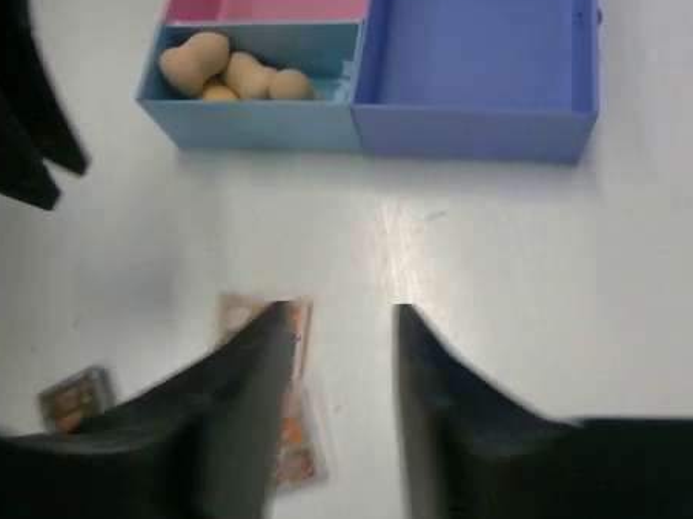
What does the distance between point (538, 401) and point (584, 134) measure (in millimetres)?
185

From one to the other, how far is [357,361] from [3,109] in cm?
26.7

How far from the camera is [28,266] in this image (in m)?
0.513

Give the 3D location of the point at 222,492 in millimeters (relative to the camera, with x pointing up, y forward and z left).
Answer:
(-31, 82, 17)

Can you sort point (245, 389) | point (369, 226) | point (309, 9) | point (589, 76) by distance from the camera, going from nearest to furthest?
point (245, 389) → point (589, 76) → point (369, 226) → point (309, 9)

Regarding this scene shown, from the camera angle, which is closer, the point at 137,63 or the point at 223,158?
the point at 223,158

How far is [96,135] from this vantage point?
547 millimetres

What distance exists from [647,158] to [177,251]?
1.222 feet

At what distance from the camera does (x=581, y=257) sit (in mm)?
429

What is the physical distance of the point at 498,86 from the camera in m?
0.484

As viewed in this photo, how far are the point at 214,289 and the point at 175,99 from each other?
158 mm

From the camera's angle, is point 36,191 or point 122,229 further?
point 122,229

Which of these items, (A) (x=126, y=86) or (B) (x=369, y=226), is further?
(A) (x=126, y=86)

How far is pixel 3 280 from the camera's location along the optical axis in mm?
512

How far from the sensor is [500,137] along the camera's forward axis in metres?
0.431

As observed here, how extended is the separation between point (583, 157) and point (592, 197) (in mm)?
34

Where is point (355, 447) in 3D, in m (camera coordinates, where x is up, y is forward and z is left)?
(-0.128, 0.414, -0.006)

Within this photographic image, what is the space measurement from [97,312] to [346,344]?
20.4 centimetres

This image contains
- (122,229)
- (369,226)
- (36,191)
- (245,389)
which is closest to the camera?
(245,389)

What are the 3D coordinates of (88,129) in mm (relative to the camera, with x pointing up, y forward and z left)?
(119, 550, 235)

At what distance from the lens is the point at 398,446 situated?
40.9 cm

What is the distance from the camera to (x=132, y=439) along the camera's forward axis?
0.222ft

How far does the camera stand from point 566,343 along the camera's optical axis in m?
0.411
